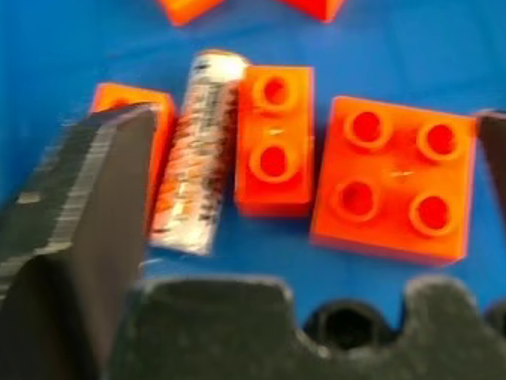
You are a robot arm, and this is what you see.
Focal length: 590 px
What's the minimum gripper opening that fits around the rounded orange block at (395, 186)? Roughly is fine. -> 3 cm
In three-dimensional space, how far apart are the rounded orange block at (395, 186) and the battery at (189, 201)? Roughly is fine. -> 4 cm
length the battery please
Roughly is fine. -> 5 cm
